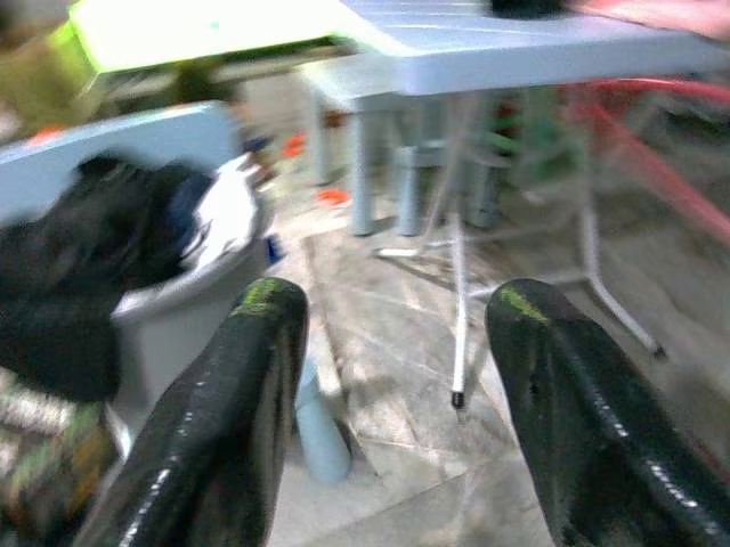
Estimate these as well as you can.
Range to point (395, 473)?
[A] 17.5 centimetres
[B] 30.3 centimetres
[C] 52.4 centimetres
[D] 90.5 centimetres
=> D
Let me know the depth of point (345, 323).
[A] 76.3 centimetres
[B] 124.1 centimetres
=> B
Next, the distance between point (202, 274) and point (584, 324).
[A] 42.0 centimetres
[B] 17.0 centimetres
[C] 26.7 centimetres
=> A
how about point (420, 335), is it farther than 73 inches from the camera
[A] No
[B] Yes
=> A
